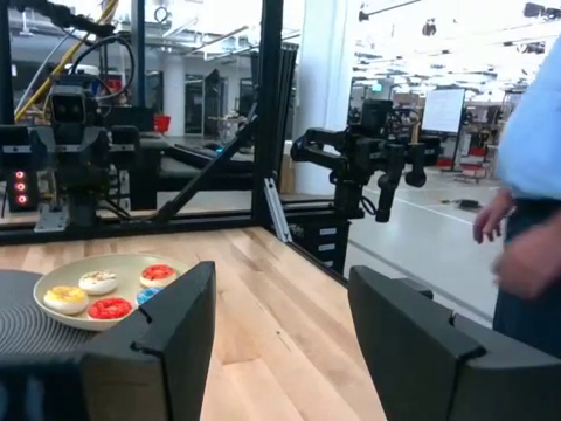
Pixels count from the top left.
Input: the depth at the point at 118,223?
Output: 727 mm.
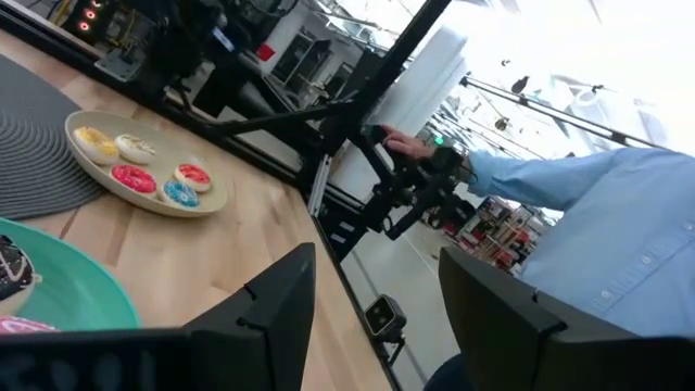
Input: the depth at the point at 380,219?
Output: 921 mm.
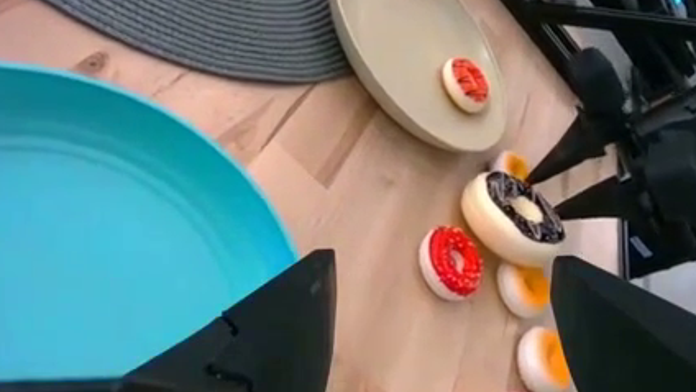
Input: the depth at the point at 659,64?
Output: 685 mm.
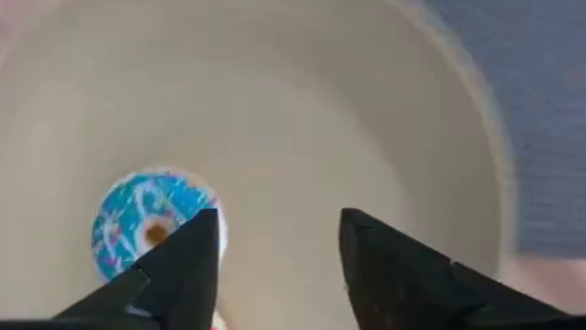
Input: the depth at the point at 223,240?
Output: 176 mm.
